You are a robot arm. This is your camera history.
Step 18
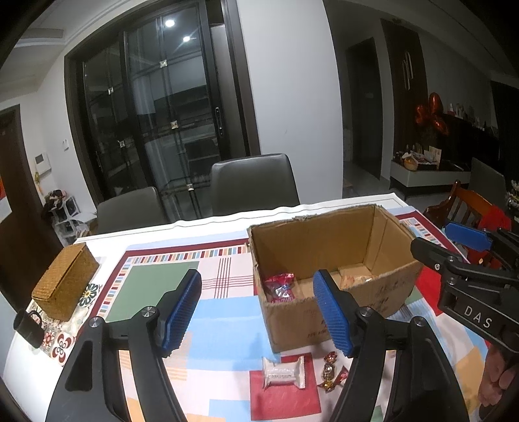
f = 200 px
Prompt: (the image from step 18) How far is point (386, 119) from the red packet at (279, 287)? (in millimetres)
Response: Approximately 2662 mm

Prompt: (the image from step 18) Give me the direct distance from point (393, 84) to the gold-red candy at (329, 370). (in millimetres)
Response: Approximately 2647 mm

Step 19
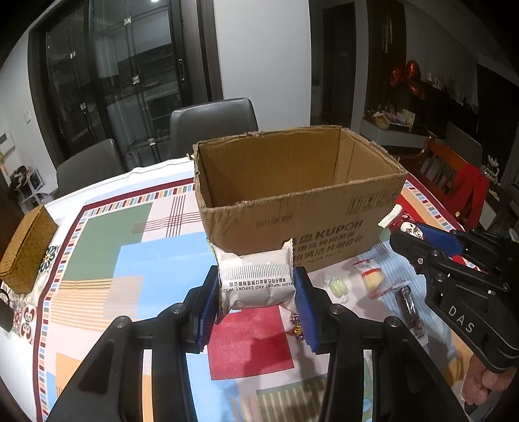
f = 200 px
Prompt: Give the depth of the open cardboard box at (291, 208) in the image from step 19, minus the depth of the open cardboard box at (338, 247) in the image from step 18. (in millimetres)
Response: -179 mm

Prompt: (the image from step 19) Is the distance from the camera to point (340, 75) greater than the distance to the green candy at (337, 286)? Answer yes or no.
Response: Yes

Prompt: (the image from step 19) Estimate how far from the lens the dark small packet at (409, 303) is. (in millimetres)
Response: Approximately 193 mm

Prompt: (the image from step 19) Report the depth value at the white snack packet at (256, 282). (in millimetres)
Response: Approximately 101 mm

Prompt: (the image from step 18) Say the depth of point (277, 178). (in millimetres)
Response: Approximately 861 mm

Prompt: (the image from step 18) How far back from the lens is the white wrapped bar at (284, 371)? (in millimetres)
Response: Approximately 209 mm

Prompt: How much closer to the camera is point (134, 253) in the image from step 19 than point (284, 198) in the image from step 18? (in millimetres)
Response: 567 mm

